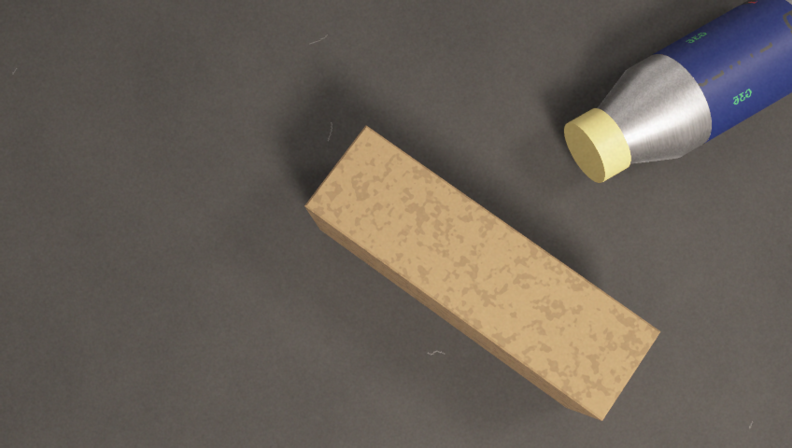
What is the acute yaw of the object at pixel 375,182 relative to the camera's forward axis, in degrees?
54
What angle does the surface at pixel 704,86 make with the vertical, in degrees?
82
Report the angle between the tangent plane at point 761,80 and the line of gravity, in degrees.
56
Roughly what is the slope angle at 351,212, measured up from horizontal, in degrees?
0
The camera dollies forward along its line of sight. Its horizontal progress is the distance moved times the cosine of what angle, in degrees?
80
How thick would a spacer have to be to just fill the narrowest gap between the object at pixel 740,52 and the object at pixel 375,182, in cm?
4.8
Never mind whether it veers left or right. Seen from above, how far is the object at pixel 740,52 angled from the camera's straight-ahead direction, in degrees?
61
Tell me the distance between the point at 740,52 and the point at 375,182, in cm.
16.2
